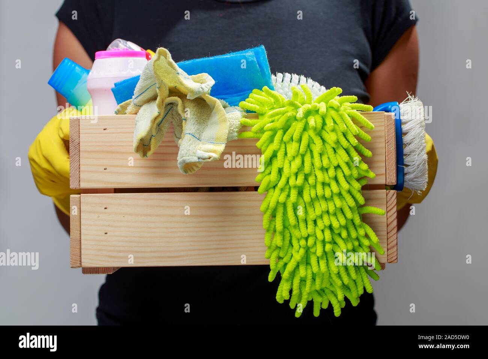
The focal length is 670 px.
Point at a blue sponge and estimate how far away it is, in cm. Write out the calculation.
Pixel: (223, 74)
Opposite edges: (112, 89), (268, 68)
Size in the image = √((268 - 112)² + (89 - 68)²) = 157 px
True size ≈ 18.7 cm
Depth = focal length × true size / size in the image = 670 × 18.7 / 157 = 79.8 cm
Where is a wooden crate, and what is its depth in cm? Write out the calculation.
Pixel: (184, 217)
Opposite edges: (72, 202), (394, 198)
Size in the image = √((394 - 72)² + (202 - 198)²) = 322 px
True size ≈ 38.7 cm
Depth = focal length × true size / size in the image = 670 × 38.7 / 322 = 80.5 cm
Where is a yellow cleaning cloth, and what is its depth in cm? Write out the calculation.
Pixel: (182, 111)
Opposite edges: (139, 79), (222, 149)
Size in the image = √((222 - 139)² + (149 - 79)²) = 109 px
True size ≈ 12.3 cm
Depth = focal length × true size / size in the image = 670 × 12.3 / 109 = 75.6 cm
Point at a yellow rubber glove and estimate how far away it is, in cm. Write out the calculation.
Pixel: (53, 160)
Opposite edges: (55, 115), (56, 206)
Size in the image = √((56 - 55)² + (206 - 115)²) = 91 px
True size ≈ 12.9 cm
Depth = focal length × true size / size in the image = 670 × 12.9 / 91 = 95.0 cm
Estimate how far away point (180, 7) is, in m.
1.094
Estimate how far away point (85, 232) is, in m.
0.819
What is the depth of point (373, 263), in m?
0.798
